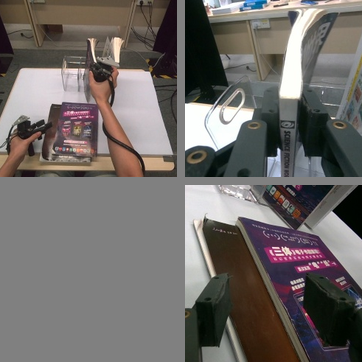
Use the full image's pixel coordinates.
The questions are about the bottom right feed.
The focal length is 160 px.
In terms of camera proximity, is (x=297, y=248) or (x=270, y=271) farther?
(x=297, y=248)

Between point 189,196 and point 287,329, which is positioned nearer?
point 287,329

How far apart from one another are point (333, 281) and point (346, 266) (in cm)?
11.6

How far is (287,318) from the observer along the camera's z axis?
0.476ft

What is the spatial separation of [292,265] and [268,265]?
0.040 m

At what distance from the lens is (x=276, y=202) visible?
31.9 centimetres

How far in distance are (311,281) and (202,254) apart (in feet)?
0.368

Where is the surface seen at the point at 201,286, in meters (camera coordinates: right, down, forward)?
(-0.061, 0.011, 0.130)

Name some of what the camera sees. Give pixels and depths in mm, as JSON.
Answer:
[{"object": "purple magazine", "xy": [297, 259], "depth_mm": 224}]

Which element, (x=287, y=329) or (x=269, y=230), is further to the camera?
(x=269, y=230)

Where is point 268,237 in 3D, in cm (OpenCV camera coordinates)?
(-0.7, -5.0, 22.1)

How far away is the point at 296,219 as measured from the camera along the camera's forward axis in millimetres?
311

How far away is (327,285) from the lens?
0.089 meters

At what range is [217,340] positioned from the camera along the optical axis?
7.0 cm

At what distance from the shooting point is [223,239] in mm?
175

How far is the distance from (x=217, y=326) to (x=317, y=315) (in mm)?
53

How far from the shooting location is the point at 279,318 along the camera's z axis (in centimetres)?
14.8

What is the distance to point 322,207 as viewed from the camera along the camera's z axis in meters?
0.349
